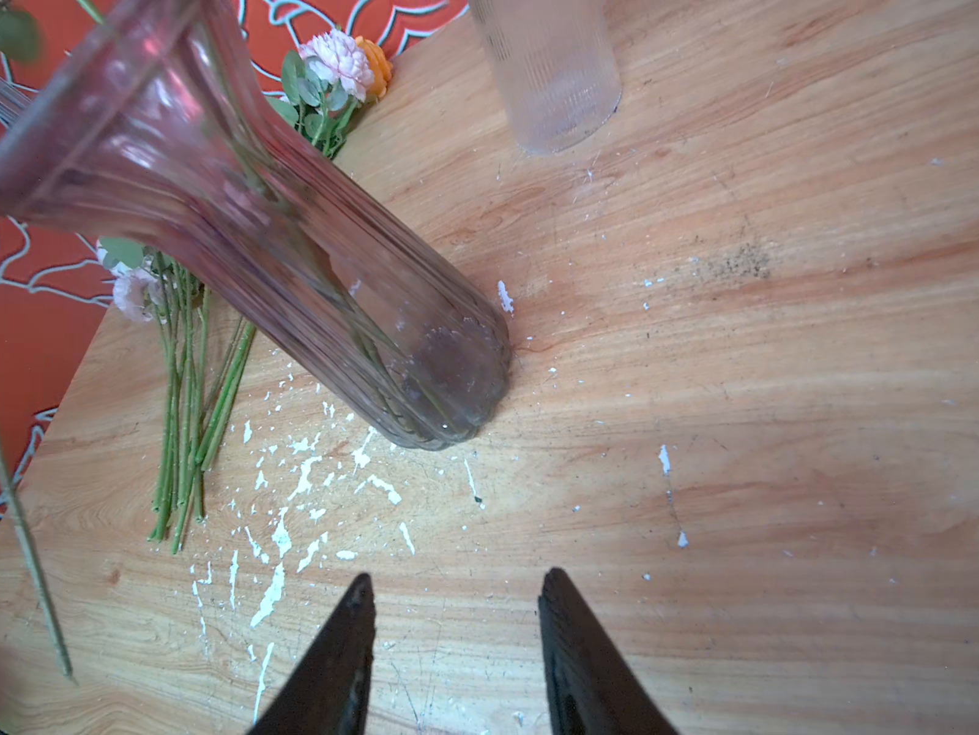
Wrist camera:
### What lateral correction lines the TCP up with the vase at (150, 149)? No need to be exact.
left 0.08 meters

### How much farther forward along the approach axis is the vase than the fingertips? No need to be exact.
around 0.05 meters

### Where does the vase lie vertically with respect to the gripper's line of approach, according to the wrist camera? No need to be exact.
up 0.08 meters

